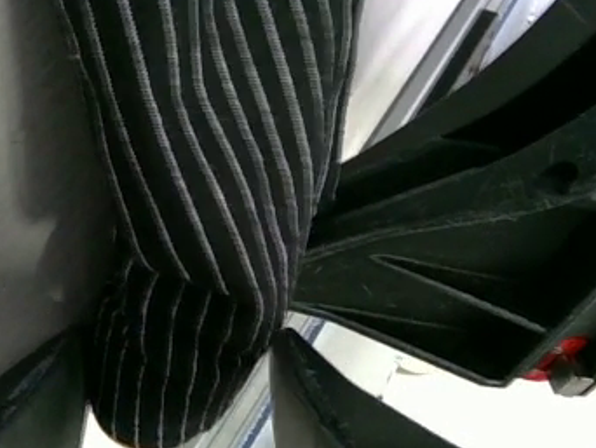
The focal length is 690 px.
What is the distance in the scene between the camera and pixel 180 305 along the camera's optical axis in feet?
0.424

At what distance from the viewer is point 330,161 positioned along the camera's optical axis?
0.154 meters

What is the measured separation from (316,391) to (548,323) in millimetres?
104

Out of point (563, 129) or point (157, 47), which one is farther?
point (563, 129)

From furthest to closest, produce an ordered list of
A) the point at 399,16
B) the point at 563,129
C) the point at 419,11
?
the point at 419,11 > the point at 399,16 > the point at 563,129

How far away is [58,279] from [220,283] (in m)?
0.033

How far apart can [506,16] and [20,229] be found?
0.486 meters

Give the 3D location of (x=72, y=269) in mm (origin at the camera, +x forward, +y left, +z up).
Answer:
(134, 45, -9)

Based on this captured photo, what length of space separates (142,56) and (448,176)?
0.089m

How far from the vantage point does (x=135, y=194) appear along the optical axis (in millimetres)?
119

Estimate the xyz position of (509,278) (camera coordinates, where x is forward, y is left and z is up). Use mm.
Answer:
(189, -55, -15)

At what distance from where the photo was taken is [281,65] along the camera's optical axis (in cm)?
11.8

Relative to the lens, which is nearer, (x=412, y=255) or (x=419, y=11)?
(x=412, y=255)

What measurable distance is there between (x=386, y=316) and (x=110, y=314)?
87mm

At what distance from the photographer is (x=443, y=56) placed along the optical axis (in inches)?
14.94

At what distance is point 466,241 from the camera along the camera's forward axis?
0.587ft

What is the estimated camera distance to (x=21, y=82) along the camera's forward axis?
4.00 inches

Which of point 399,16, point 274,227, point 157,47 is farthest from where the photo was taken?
point 399,16

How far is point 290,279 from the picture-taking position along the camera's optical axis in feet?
0.457

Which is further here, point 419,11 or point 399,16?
point 419,11

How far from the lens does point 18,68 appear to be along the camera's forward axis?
0.329ft

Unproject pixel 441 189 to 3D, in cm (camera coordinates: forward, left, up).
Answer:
(16.5, -3.3, 0.8)

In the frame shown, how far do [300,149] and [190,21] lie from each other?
0.108ft
